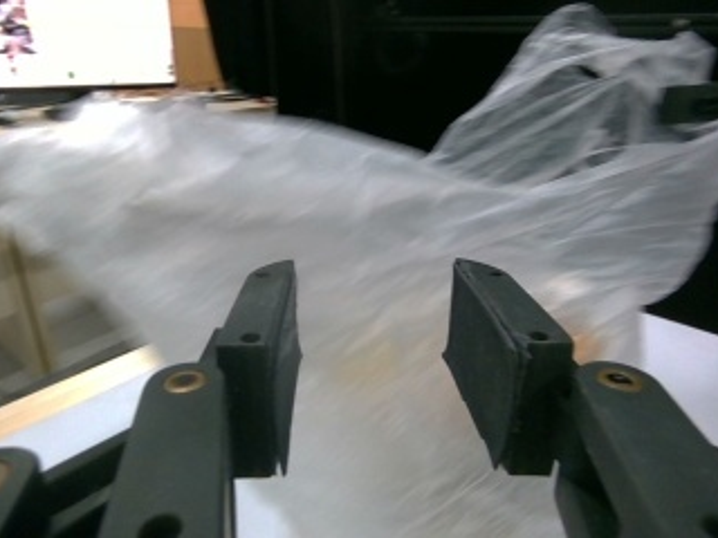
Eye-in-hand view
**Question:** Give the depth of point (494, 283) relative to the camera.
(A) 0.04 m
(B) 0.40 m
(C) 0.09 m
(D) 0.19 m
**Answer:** C

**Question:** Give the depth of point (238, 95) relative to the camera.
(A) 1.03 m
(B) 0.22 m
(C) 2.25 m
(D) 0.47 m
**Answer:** C

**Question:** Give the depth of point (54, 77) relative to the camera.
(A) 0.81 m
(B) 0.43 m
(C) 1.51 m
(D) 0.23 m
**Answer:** C

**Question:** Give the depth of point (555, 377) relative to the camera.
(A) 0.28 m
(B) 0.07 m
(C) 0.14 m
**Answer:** B

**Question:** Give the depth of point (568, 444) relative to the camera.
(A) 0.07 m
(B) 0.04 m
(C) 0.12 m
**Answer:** A

